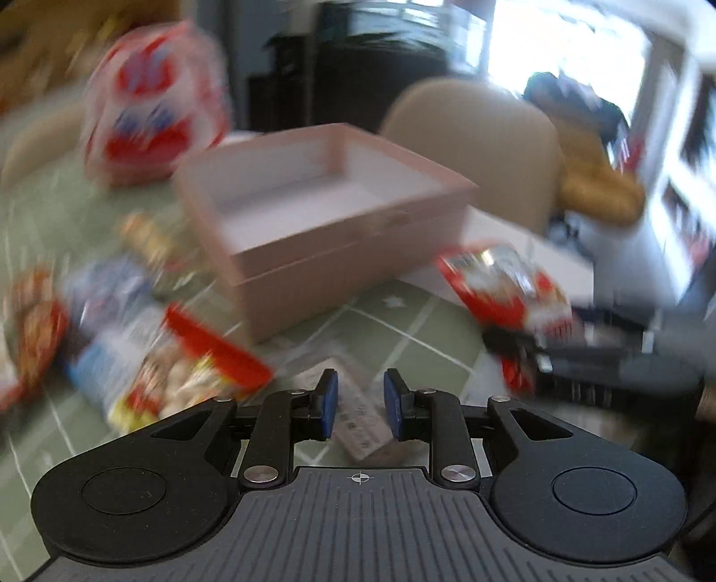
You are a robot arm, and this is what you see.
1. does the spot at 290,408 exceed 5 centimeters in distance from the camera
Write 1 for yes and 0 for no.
1
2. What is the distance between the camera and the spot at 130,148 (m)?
0.321 meters, roughly.
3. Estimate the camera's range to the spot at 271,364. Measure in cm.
It's about 18.8 centimeters away.
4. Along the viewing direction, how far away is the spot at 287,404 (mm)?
91 millimeters.
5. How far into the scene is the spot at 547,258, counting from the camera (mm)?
292 millimeters from the camera.
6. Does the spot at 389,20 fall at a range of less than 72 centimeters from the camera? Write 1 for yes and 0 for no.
0
